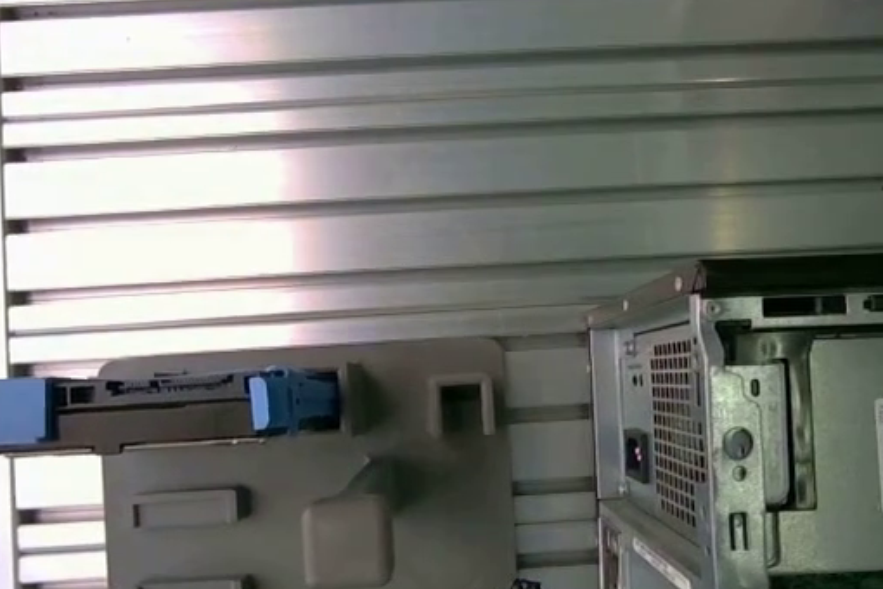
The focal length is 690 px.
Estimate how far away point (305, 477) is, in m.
0.36
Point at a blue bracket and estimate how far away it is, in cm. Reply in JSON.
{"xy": [291, 399], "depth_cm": 22.6}
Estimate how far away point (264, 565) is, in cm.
36.2
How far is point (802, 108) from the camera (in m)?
0.38
